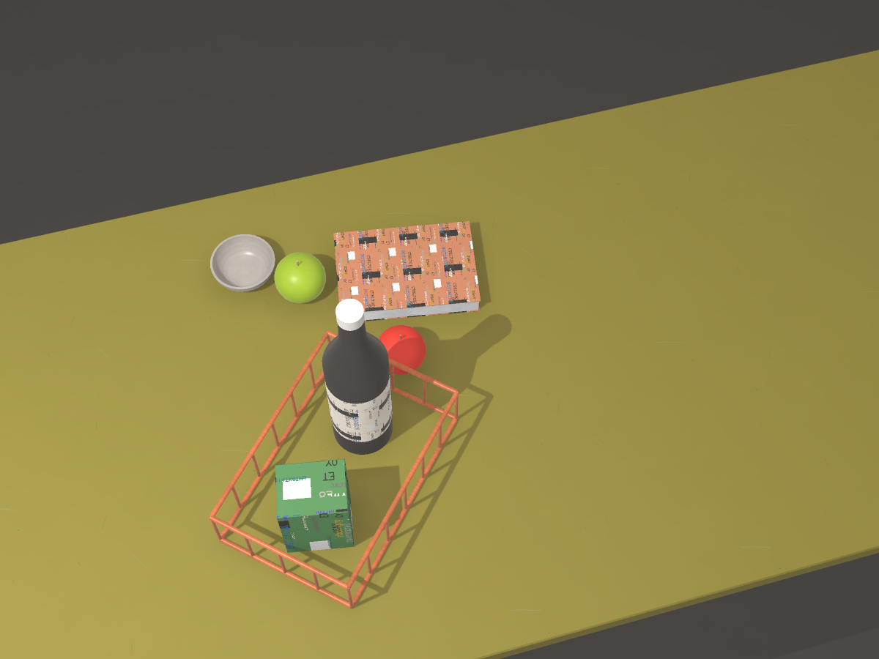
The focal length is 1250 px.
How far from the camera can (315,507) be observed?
1413mm

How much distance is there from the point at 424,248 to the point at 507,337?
0.167 m

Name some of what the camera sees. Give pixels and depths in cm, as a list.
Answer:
- bowl (242, 262): 170.5 cm
- box (314, 505): 141.4 cm

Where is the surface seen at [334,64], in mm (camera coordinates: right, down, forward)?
(-226, -571, 2692)

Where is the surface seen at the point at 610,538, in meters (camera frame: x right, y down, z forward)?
(0.208, 0.255, 1.524)

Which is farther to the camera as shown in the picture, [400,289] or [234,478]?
[400,289]

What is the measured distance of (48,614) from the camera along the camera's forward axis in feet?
4.839

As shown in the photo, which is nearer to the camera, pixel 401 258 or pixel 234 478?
pixel 234 478

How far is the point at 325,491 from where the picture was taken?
1.422 metres

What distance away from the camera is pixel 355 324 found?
132.7cm

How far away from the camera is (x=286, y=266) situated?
5.369ft

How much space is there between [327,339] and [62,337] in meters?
0.364

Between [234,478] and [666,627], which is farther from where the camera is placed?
[666,627]

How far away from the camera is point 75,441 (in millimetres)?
1581

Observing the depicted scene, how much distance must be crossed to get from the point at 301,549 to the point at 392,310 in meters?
0.340

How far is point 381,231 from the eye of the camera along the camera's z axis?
1.704 meters

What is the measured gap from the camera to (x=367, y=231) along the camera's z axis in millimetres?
1704

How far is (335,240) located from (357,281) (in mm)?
72
